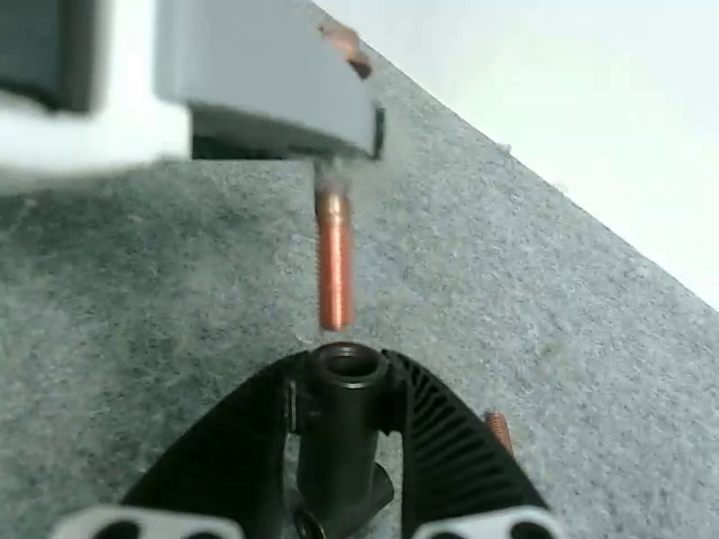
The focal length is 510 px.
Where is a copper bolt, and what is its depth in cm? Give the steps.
Location: (330, 202)
Edges: (332, 189), (337, 330)
Size in the image = √((337 − 332)² + (330 − 189)²) = 141 px
Real size ≈ 3.3 cm
Depth = focal length × real size / size in the image = 510 × 3.3 / 141 = 11.9 cm
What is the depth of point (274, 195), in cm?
30.1
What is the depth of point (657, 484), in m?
0.246
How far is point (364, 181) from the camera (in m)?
0.348
